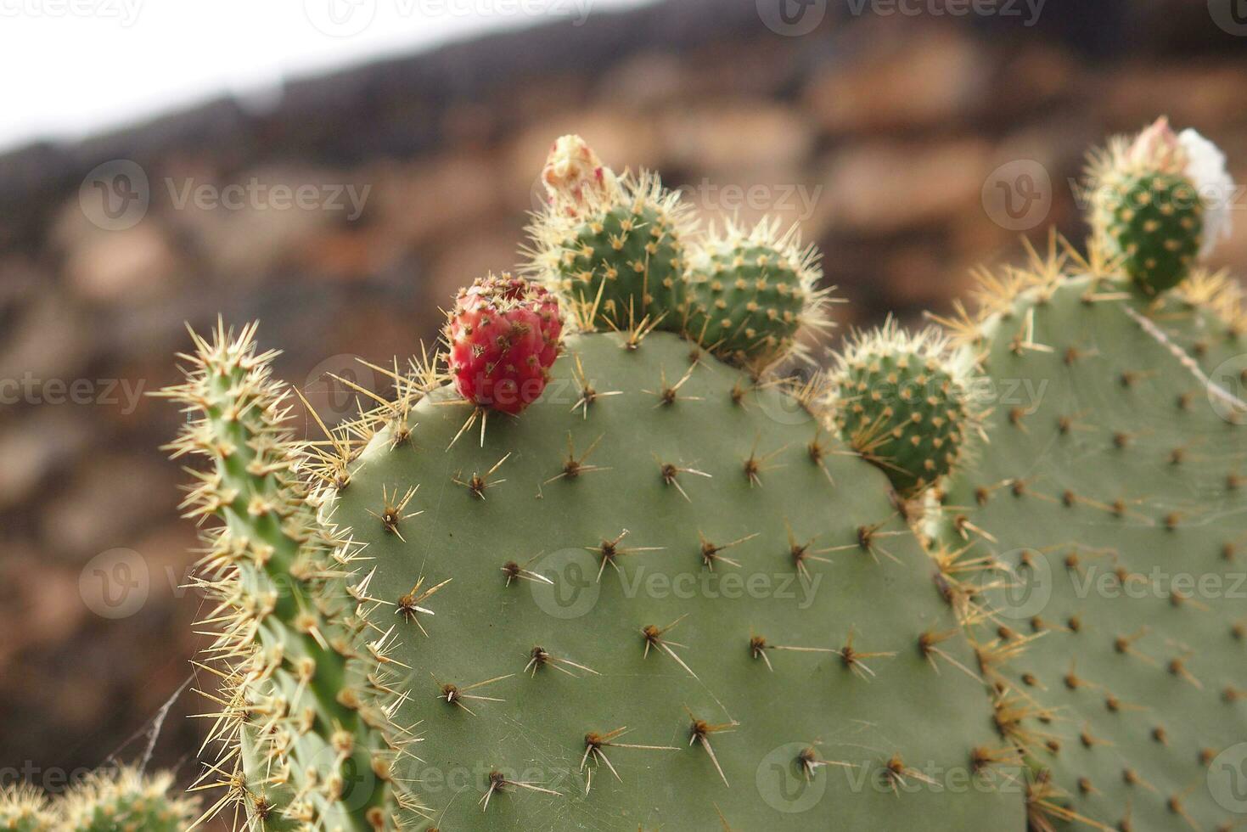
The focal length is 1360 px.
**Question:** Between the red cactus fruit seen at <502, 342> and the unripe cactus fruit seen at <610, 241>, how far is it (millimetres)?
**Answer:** Around 65 mm.

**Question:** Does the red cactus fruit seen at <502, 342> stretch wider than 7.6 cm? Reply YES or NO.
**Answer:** NO.

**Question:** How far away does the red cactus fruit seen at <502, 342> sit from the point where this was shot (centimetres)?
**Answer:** Around 37.5 cm.

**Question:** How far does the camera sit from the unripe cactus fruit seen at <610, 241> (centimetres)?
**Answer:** Around 42.3 cm.

